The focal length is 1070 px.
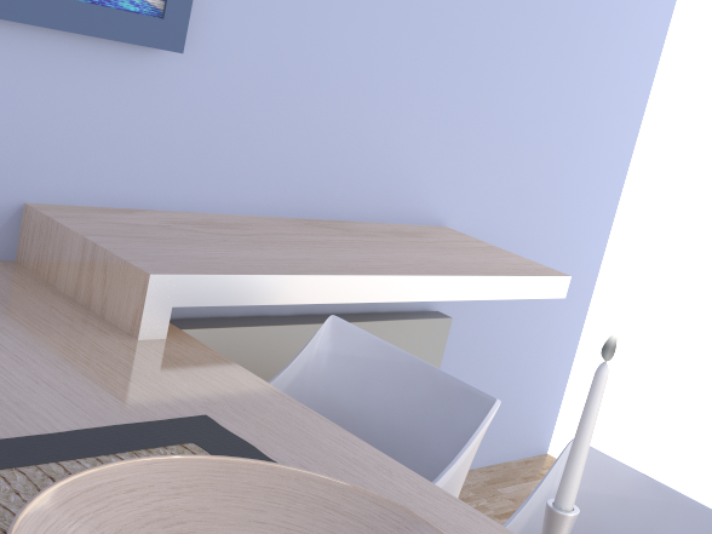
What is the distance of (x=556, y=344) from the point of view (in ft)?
12.2

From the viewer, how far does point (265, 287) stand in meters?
2.08

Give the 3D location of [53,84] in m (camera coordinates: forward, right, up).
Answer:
(2.17, -0.59, 0.36)

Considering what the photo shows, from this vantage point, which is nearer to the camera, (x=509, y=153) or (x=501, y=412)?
(x=509, y=153)

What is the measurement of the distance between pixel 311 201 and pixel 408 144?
349 mm

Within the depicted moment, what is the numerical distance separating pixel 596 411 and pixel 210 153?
1436 mm

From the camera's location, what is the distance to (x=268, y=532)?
1.24 meters

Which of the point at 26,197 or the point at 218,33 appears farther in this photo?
the point at 218,33

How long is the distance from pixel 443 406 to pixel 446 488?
0.21 meters

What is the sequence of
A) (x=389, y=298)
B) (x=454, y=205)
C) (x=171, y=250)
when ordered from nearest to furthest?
(x=171, y=250), (x=389, y=298), (x=454, y=205)

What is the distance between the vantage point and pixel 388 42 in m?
2.74

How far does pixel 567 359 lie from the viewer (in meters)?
3.80

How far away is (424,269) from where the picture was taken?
246 cm

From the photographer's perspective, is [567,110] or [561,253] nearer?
[567,110]

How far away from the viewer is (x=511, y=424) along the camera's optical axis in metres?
3.69

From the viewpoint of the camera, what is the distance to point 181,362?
6.09 ft

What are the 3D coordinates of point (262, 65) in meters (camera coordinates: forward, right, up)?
(2.50, -0.21, 0.46)

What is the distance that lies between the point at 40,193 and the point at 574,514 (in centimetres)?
138

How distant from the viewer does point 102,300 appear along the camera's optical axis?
2001mm

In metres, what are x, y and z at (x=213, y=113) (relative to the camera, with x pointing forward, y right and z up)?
(2.45, -0.32, 0.34)

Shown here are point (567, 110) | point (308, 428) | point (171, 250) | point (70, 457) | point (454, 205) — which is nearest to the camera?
point (70, 457)

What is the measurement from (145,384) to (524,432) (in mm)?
2279

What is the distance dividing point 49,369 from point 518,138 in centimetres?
188
